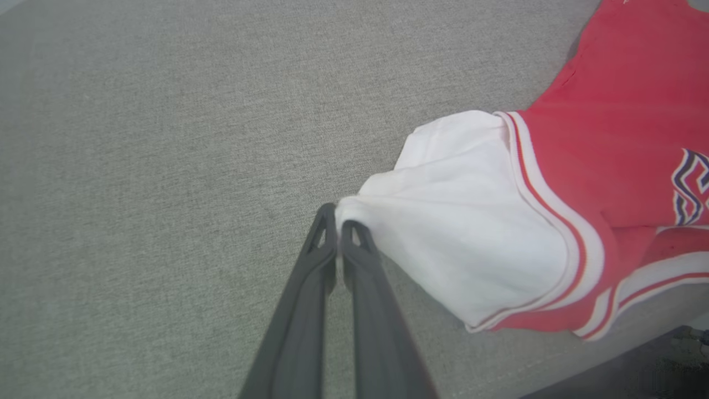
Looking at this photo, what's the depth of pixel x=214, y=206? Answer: about 16.2 centimeters
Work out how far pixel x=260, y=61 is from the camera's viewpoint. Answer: about 20.7 centimeters
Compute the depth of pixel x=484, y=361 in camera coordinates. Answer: about 14.1 centimeters
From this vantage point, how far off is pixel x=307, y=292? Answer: about 6.7 centimeters
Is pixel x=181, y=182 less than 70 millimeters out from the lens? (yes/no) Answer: no
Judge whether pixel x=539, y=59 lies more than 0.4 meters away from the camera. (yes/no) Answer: no
